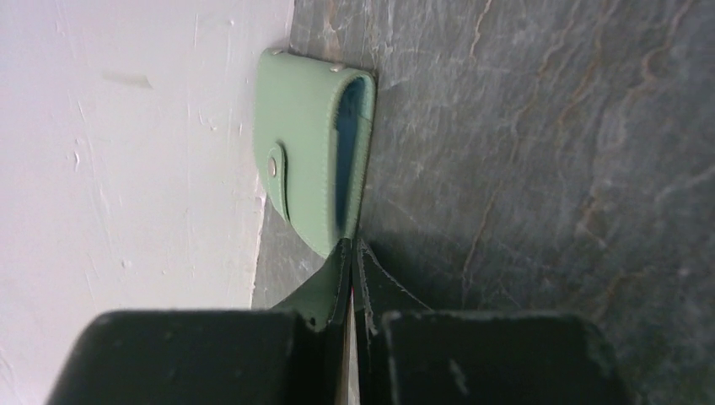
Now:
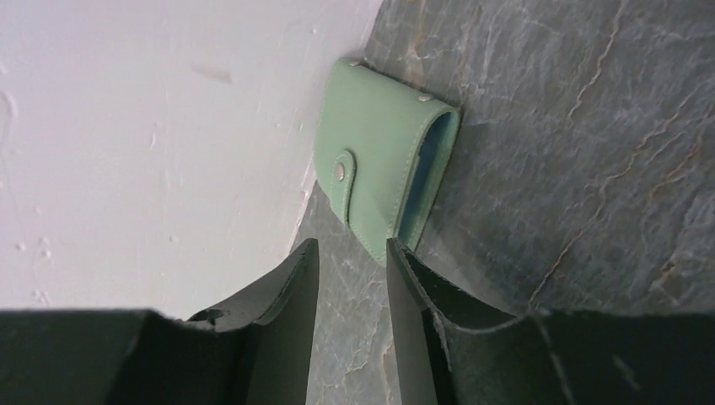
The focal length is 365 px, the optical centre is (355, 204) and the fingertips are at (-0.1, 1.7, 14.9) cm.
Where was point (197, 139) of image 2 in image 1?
[127, 153]
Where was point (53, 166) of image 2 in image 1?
out of view
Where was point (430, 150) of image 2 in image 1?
[351, 124]
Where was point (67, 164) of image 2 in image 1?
out of view
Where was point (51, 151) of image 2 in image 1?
out of view
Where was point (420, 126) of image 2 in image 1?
[331, 97]
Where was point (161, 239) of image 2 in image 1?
[112, 265]
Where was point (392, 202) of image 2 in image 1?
[320, 186]
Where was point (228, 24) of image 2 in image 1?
[132, 23]
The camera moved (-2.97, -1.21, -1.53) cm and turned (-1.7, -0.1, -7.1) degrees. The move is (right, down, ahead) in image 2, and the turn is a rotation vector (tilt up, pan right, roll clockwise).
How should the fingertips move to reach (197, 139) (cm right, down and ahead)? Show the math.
In image 1: (127, 153)
Lens distortion: small
Without the rotation = (127, 153) rotated by (1.7, 0.1, 7.1) degrees = (135, 114)
Disparity in x = 135 - 197 = -62 px
Pixels from centre = 135 - 355 = -220 px
Depth = (focal length * move right - pixels from centre * move ahead) / disparity = (365 * (-2.97) - (-220) * (-1.53)) / (-62) = (-1084.05 - 336.6) / (-62) = -1420.65 / (-62) = 22.9 cm
Right of the camera = (x - centre x) * depth / focal length = (197 - 355) * 22.9 / 365 = -9.9 cm
Down from the camera = (y - centre y) * depth / focal length = (139 - 204) * 22.9 / 365 = -4.1 cm
From the fingertips = (right, down, depth) - fingertips = (-9.9, -4.1, 22.9) - (-0.1, 1.7, 14.9) = (-9.8, -5.8, 8.0) cm
Between the fingers? no
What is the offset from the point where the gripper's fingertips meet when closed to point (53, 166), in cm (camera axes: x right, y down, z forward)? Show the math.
In image 1: out of view, so can't triangulate
Depth ~ 20.2 cm
Right of the camera ~ -16.9 cm
Down from the camera ~ -2.1 cm
From the fingertips = (right, down, depth) - fingertips = (-16.9, -2.1, 20.2) - (-0.1, 1.7, 14.9) = (-16.8, -3.8, 5.3) cm
Between the fingers? no
